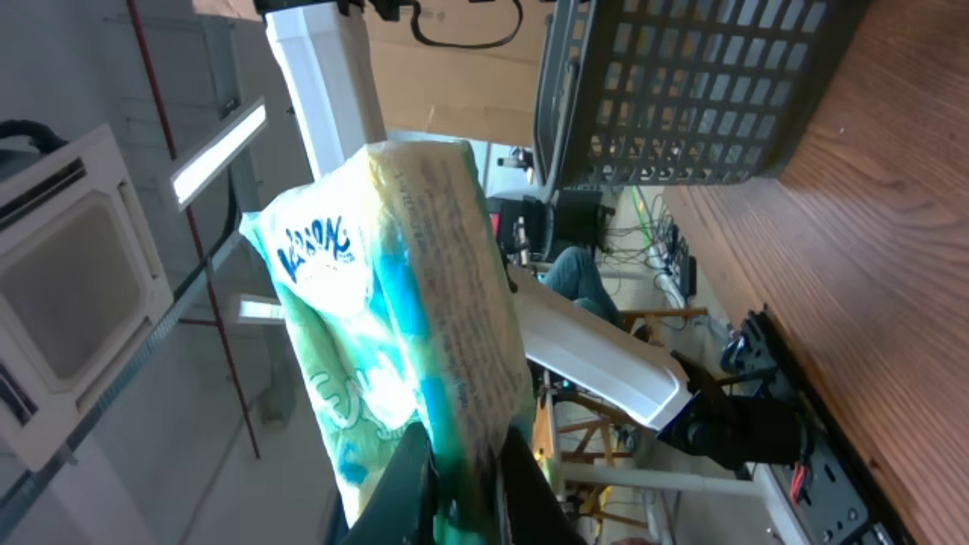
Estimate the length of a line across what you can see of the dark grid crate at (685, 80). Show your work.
Physical size ≈ 33.4 cm
Edges: (539, 93), (821, 93)
Size in pixels = 821 − 539 = 282 px
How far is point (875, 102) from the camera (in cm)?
45.0
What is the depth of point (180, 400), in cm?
334.0
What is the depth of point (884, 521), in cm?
38.7
